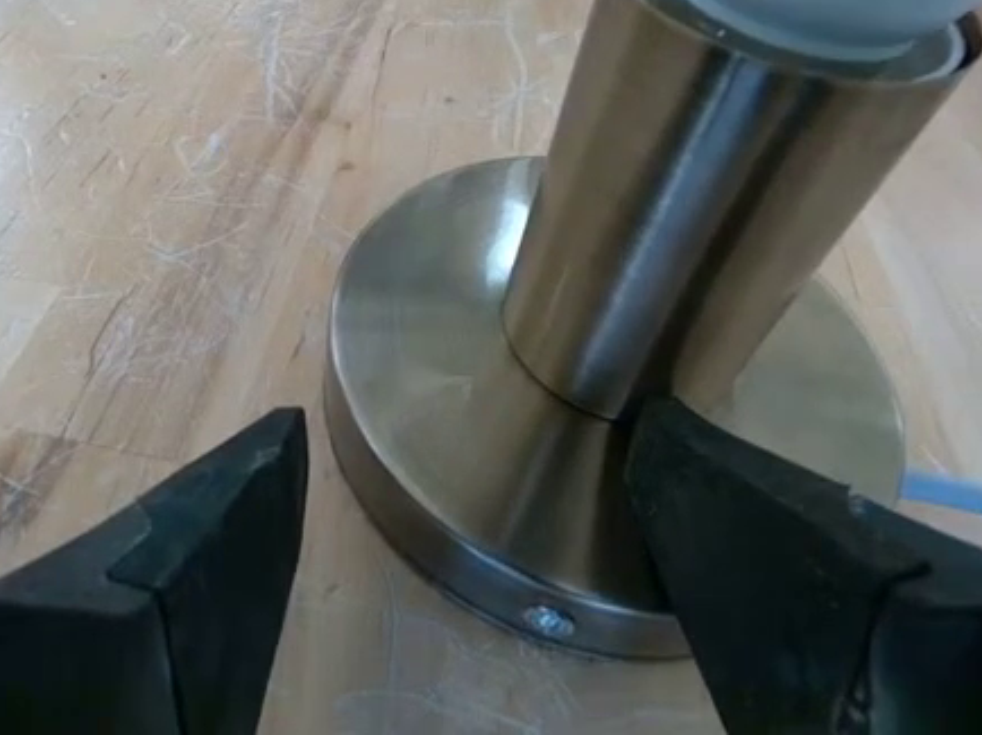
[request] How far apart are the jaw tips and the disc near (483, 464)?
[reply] Roughly 0.003 m
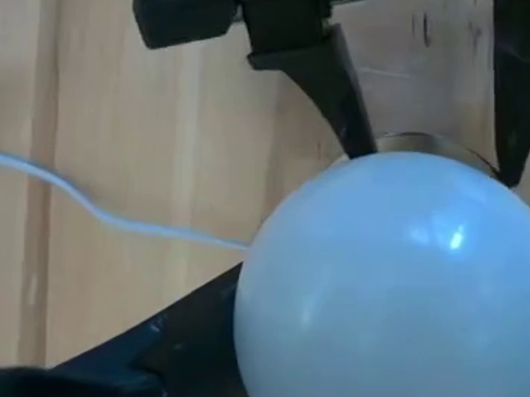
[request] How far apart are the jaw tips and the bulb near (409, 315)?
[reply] Roughly 0.038 m
